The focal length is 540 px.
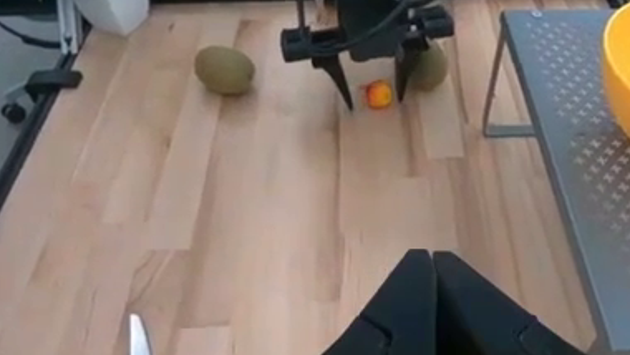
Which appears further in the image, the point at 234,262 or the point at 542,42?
the point at 234,262

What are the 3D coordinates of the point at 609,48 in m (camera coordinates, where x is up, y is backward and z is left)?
(0.080, -0.313, -0.183)

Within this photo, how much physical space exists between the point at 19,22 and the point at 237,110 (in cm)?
61.6

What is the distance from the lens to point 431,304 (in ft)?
0.258

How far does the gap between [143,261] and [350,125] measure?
25.6 centimetres

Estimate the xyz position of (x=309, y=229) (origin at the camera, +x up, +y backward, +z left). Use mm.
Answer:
(-50, -525, 4)

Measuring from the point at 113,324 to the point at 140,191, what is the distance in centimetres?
14.4

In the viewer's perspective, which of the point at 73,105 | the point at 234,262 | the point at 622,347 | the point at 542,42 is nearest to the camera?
the point at 622,347

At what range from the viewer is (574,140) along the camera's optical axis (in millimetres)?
366

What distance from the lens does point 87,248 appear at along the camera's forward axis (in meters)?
0.534

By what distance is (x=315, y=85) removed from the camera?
66.0 cm

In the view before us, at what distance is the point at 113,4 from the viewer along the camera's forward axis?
0.706m

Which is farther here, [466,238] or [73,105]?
[73,105]

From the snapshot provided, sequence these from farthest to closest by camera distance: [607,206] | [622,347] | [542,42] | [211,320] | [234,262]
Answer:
[234,262] → [211,320] → [542,42] → [607,206] → [622,347]

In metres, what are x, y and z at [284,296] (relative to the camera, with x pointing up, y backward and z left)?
(-0.104, -0.482, 0.025)

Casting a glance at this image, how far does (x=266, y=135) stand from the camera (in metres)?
0.611

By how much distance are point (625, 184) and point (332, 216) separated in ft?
0.900

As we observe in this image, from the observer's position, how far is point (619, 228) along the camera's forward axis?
0.319 meters

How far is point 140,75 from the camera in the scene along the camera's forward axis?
27.35 inches

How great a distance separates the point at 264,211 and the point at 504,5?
0.471 meters

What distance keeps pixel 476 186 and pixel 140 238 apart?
33.4cm

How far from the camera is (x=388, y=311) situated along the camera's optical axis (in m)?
0.076

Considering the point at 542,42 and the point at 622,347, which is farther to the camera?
the point at 542,42
